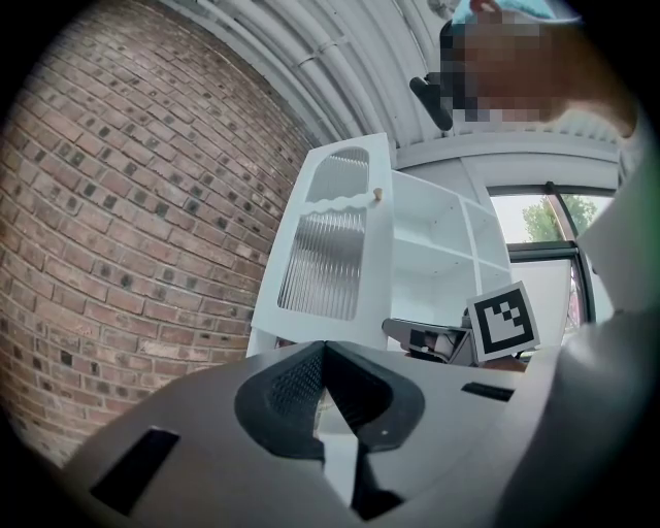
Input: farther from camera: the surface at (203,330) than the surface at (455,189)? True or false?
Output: false
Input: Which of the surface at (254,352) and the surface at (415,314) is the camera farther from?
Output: From the camera's viewpoint, the farther of the surface at (254,352) and the surface at (415,314) is the surface at (415,314).
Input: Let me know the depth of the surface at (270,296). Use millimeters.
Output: The range from the camera to the surface at (270,296) is 355 mm.
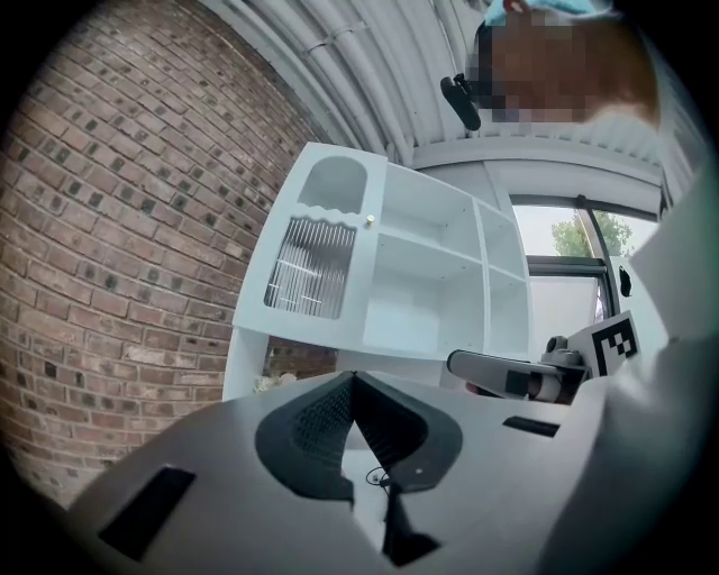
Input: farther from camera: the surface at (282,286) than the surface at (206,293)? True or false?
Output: false
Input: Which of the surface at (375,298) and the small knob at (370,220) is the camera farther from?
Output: From the camera's viewpoint, the farther of the surface at (375,298) and the small knob at (370,220) is the surface at (375,298).
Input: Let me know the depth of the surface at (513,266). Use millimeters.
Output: The range from the camera to the surface at (513,266) is 613 mm.
